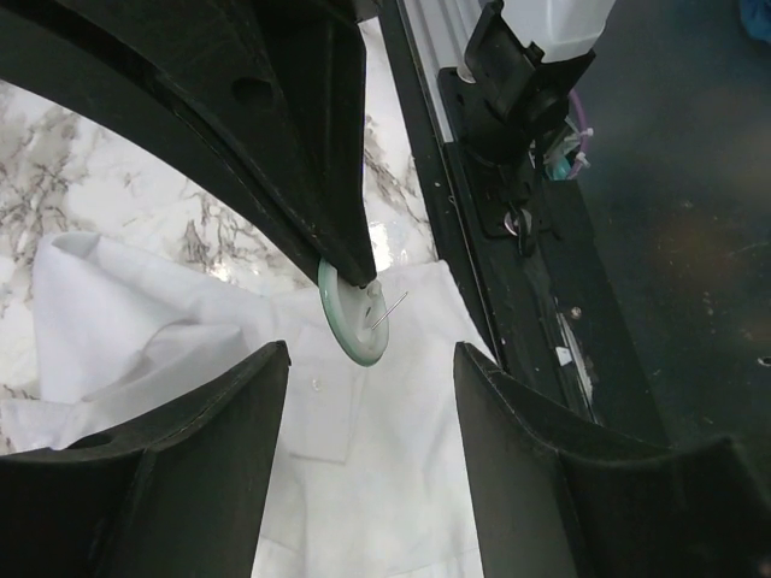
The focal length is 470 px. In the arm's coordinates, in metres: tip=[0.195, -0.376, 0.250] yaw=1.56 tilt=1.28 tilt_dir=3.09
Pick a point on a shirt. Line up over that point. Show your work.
Shirt: at (362, 482)
Spot straight below the gripper: (368, 355)
Offset right in the image ≈ 0.018 m
Offset up in the image ≈ -0.033 m
Image right, in the arm's axes = (cos(yaw), sin(yaw)) = (cos(1.56), sin(1.56)) = (0.011, 1.000)
Image up, in the arm's axes = (-sin(yaw), cos(yaw)) = (-1.000, 0.011)
Move = offset right · image right + offset up · image up = 0.018 · (0.011, 1.000) + (-0.033) · (-1.000, 0.011) = (0.033, 0.018) m
New position = tip + move = (0.195, -0.376) + (0.033, 0.018) = (0.228, -0.358) m
Distance to move = √(0.033² + 0.018²) = 0.038 m
Already lined up (within 0.02 m)? 0.038 ≥ 0.02, so no
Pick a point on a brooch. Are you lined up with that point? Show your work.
Brooch: at (353, 316)
Spot straight below the gripper: (368, 355)
Offset right in the image ≈ -0.005 m
Offset up in the image ≈ 0.012 m
Image right, in the arm's axes = (cos(yaw), sin(yaw)) = (cos(1.56), sin(1.56)) = (0.011, 1.000)
Image up, in the arm's axes = (-sin(yaw), cos(yaw)) = (-1.000, 0.011)
Move = offset right · image right + offset up · image up = -0.005 · (0.011, 1.000) + 0.012 · (-1.000, 0.011) = (-0.012, -0.005) m
New position = tip + move = (0.195, -0.376) + (-0.012, -0.005) = (0.183, -0.381) m
Distance to move = √((-0.012)² + (-0.005)²) = 0.013 m
Lined up (within 0.02 m)? 0.013 < 0.02, so yes
